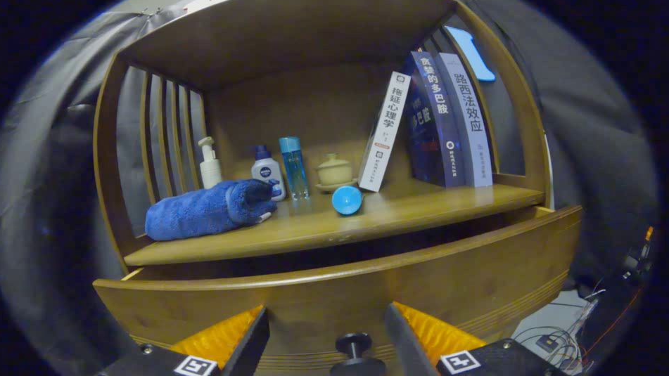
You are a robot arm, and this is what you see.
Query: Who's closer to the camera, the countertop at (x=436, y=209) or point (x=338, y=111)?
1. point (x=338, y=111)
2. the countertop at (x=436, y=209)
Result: 2
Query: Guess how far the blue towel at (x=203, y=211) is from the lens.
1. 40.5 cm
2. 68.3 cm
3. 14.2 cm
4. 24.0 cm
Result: 4
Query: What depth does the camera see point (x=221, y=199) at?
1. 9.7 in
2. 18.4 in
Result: 1
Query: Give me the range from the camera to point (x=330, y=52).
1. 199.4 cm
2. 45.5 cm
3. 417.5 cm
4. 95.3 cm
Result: 2
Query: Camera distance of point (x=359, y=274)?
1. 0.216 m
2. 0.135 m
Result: 2
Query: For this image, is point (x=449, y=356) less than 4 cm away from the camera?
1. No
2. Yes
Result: 1
